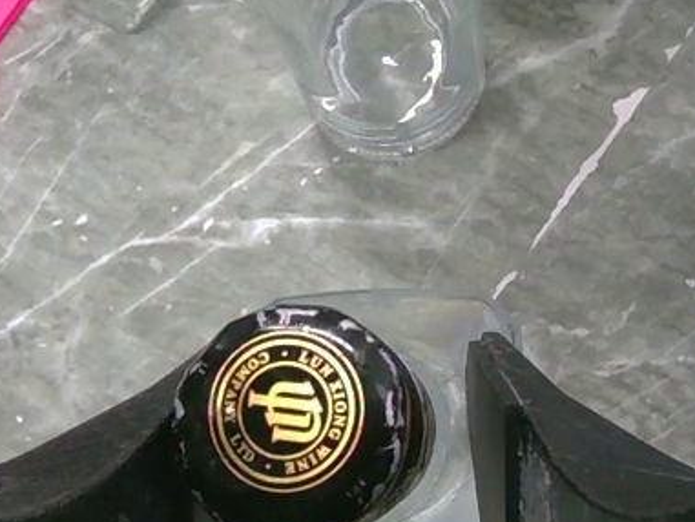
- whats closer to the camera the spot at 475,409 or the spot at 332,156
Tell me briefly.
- The spot at 475,409, by the look of it.
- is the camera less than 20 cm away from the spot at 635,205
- no
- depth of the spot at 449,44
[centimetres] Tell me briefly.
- The depth is 33.0 cm.
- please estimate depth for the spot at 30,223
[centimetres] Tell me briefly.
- It's about 41.7 cm away.
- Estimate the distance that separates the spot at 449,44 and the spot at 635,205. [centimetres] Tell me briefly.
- I get 12.0 cm.
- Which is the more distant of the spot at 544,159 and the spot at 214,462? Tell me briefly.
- The farther one is the spot at 544,159.
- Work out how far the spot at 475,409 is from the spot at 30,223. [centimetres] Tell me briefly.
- Estimated: 33.3 cm.
